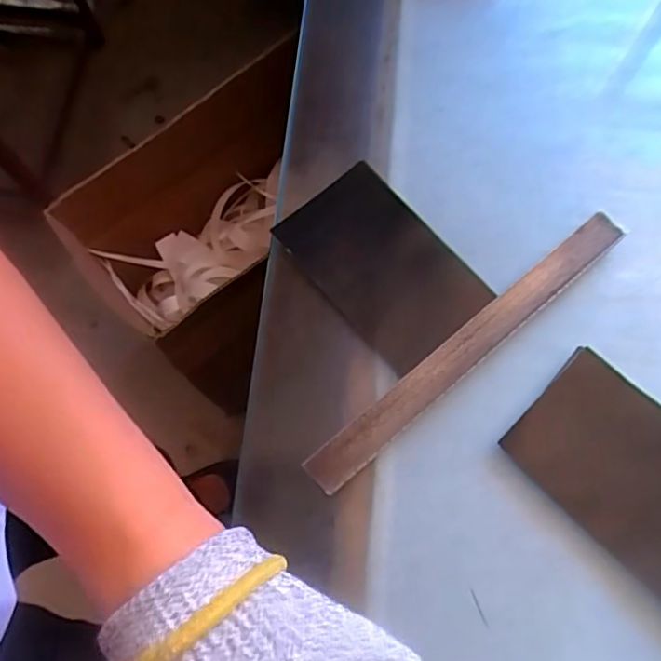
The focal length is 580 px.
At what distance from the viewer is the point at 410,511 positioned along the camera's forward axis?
1.281 ft

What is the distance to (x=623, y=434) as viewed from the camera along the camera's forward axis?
0.41 meters

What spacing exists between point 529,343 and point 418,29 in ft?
1.08

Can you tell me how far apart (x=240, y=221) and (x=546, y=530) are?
2.686ft

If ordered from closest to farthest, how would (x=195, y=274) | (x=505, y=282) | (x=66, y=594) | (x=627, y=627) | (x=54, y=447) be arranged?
1. (x=54, y=447)
2. (x=627, y=627)
3. (x=505, y=282)
4. (x=66, y=594)
5. (x=195, y=274)

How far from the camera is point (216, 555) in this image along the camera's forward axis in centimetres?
17.8

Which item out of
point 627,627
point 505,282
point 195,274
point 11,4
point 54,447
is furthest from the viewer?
point 11,4

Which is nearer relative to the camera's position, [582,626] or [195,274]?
[582,626]

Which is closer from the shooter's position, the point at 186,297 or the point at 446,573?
the point at 446,573

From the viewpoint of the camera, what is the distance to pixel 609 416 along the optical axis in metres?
0.41

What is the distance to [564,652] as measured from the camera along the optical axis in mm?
369

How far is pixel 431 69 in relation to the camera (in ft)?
1.78

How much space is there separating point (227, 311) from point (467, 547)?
0.50 m

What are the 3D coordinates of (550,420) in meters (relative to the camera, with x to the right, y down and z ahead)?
(0.155, 0.063, 0.409)

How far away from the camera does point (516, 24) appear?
578mm

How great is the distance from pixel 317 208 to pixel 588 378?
0.789ft

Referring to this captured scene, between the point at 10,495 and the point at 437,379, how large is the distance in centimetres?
28.4

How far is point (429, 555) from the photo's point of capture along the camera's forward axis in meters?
0.38

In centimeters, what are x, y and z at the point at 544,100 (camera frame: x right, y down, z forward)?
(19.3, -20.8, 52.7)

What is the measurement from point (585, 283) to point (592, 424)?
110 millimetres

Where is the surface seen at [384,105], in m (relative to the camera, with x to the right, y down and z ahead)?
(0.048, -0.201, 0.521)

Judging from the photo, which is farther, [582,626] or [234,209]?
[234,209]

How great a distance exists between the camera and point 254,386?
1.384ft
